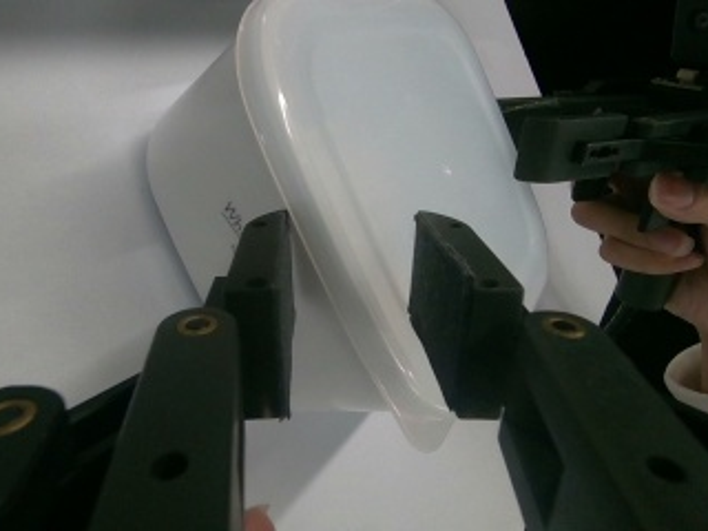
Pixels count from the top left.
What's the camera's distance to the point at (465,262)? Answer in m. 0.076 m
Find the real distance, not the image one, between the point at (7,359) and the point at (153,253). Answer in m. 0.045 m
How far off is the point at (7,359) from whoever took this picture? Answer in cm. 10.0 cm
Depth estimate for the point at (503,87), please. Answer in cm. 41.0 cm
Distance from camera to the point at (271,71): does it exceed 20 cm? No
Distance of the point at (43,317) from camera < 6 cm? No
